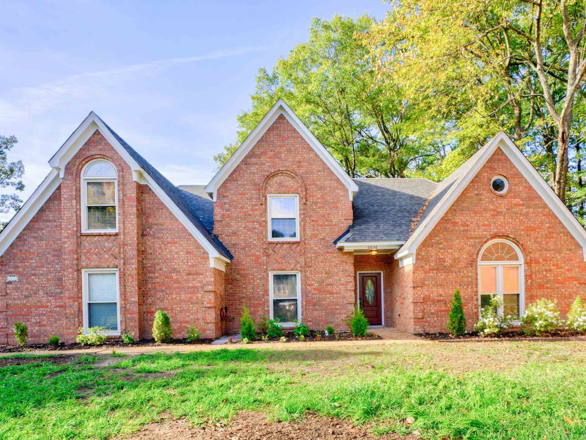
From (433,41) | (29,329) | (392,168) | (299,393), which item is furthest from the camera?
(392,168)

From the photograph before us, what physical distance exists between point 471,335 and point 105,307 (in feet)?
38.4

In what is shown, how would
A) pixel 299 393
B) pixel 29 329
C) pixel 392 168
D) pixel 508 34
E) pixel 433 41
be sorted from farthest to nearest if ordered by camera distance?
pixel 392 168
pixel 508 34
pixel 433 41
pixel 29 329
pixel 299 393

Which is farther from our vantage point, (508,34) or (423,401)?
(508,34)

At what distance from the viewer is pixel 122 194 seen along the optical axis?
12.5 meters

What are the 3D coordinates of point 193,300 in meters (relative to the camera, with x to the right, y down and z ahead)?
(-3.18, 2.57, 12.41)

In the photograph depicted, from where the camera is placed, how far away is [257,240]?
13.9 metres

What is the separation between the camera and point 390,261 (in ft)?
49.1

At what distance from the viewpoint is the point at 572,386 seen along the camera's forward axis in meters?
6.05

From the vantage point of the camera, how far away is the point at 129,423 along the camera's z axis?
5.05m

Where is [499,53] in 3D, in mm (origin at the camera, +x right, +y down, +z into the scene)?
(9788, -7875, 17823)

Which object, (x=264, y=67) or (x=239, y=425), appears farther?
(x=264, y=67)

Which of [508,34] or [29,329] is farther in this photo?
[508,34]

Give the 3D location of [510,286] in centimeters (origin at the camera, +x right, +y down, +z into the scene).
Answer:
(726, 222, 1259)

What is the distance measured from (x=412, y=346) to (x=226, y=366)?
5.05 m

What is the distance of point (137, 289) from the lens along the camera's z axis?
40.2 feet

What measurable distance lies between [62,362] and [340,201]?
9.61m

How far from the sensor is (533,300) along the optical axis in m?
12.4

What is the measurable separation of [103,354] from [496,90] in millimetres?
22375

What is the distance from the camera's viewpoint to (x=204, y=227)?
1436cm

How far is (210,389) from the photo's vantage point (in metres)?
6.33

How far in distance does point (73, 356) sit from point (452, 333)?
1079cm

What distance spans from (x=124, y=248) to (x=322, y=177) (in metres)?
7.08
